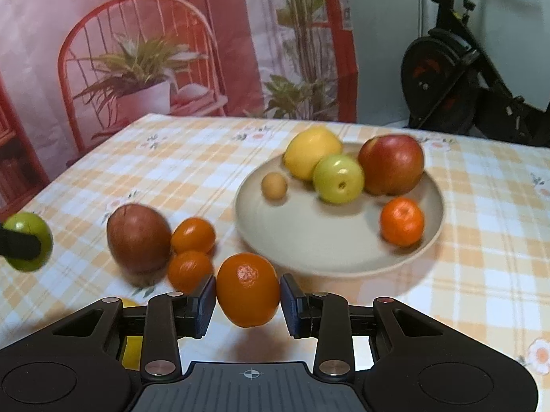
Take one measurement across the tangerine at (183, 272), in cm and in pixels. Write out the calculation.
Real span ~ 3.6 cm
Edges: (171, 284), (205, 253)
Apparent span = sqrt((205 - 171)**2 + (284 - 253)**2) = 46 px
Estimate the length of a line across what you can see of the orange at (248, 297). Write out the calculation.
Real span ~ 3.8 cm
Edges: (242, 252), (253, 326)
Apparent span = sqrt((253 - 242)**2 + (326 - 252)**2) = 75 px
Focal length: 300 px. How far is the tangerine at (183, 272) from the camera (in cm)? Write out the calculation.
Distance from the camera = focal length * real span / apparent span = 300 * 3.6 / 46 = 23.5 cm
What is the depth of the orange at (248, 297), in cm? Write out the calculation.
Distance from the camera = focal length * real span / apparent span = 300 * 3.8 / 75 = 15.2 cm
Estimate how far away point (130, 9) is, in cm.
53.3
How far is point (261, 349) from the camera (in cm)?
18.4
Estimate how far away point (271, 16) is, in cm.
70.1
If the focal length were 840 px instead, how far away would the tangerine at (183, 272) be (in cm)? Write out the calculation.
Distance from the camera = focal length * real span / apparent span = 840 * 3.6 / 46 = 65.7 cm
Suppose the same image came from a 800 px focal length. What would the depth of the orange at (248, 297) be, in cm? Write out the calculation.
Distance from the camera = focal length * real span / apparent span = 800 * 3.8 / 75 = 40.5 cm
